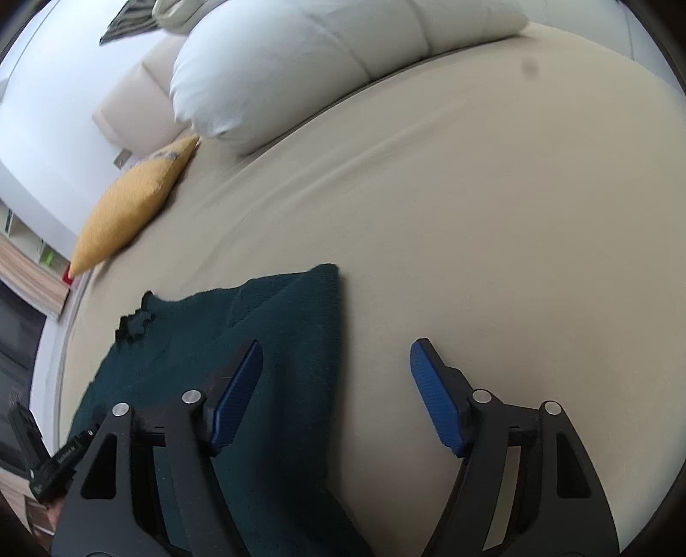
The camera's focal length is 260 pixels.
far object the spot at 192,336 vs the spot at 518,148 = spot at 192,336
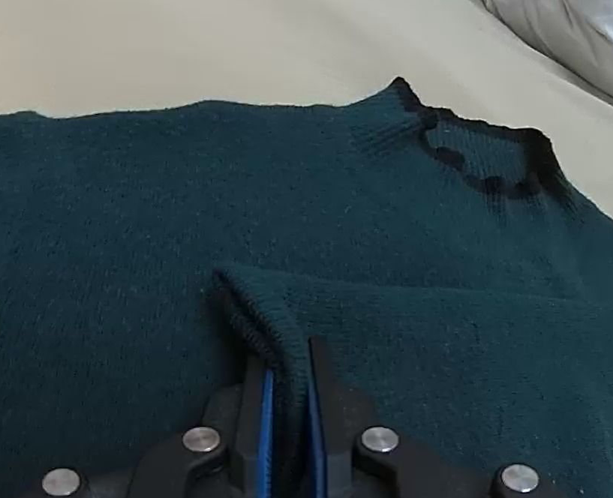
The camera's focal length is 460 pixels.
far object the spot at 587,386 vs the spot at 34,389 = spot at 587,386
